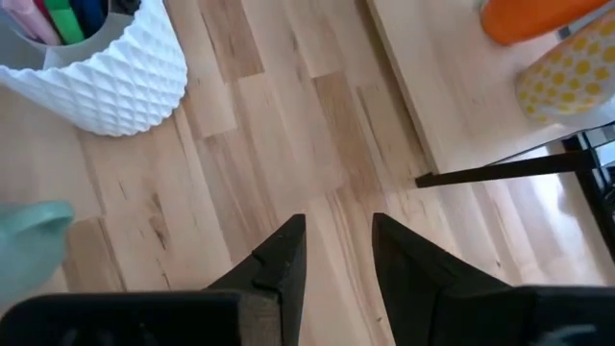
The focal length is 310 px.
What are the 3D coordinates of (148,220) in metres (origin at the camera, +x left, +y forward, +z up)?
(0.150, 0.281, -0.042)

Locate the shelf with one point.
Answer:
[500,168]

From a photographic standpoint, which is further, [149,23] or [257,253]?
[149,23]

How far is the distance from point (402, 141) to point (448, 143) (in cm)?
5.3

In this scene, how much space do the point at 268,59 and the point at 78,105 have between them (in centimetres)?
17.9

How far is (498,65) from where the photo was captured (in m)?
0.323

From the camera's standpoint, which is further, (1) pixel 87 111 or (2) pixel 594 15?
(2) pixel 594 15

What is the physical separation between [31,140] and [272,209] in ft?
0.727

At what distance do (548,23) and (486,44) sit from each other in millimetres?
57

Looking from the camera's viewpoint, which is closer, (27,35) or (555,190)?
(27,35)

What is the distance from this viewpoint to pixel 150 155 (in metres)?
0.290

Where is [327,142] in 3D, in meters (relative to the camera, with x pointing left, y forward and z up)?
(-0.014, 0.324, 0.033)

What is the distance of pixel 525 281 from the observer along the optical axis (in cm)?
34.1

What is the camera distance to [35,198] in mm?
266

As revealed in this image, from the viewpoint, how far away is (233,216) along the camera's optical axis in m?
0.296

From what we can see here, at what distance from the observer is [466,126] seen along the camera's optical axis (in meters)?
0.306

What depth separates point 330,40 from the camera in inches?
13.46

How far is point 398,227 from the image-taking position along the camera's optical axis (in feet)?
0.303
